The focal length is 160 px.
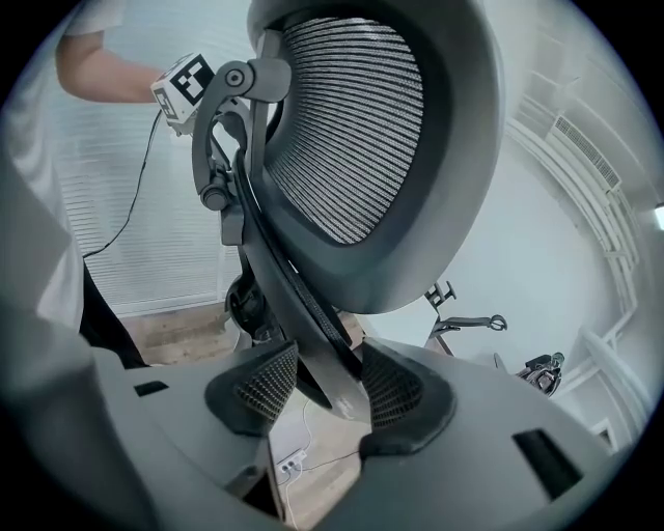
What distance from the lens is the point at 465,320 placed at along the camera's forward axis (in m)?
1.170

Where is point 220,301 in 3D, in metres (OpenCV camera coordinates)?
(-0.789, 0.275, 0.951)

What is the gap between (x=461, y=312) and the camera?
1779 mm

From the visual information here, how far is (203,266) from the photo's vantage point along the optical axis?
0.754 m

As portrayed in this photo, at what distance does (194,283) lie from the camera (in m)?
0.778

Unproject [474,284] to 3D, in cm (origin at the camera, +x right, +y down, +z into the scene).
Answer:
(188.4, 29.7, 165.0)

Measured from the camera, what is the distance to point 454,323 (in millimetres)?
1220

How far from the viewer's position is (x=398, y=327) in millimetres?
572

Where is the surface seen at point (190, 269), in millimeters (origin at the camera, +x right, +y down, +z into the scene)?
(-817, 39, 718)

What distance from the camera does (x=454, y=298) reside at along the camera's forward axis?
1548 mm

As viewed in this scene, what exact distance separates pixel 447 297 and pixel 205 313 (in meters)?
2.308

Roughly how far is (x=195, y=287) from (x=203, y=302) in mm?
132

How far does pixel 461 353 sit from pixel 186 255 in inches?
126.92

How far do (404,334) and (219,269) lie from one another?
100.6 cm

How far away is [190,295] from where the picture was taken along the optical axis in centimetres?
79.4

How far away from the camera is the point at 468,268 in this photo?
5.573ft
